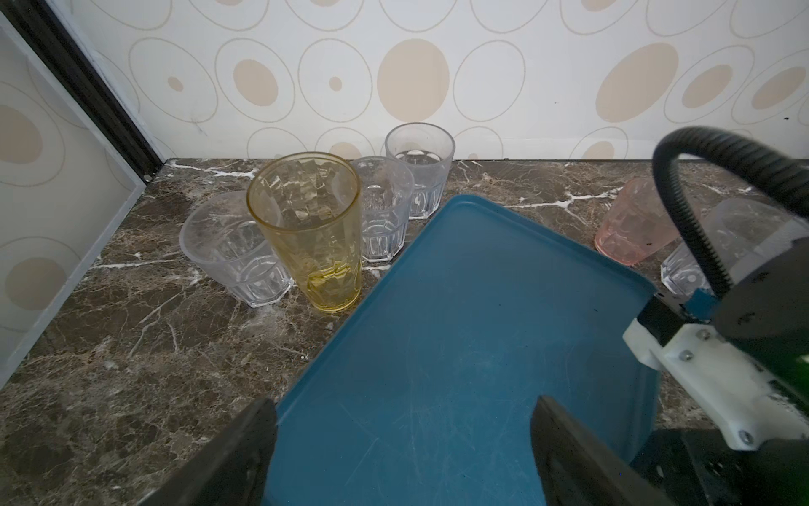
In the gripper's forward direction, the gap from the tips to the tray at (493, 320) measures 177mm.
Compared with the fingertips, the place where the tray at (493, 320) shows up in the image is higher.
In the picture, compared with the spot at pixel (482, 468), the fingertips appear higher.
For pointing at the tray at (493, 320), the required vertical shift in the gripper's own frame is down.
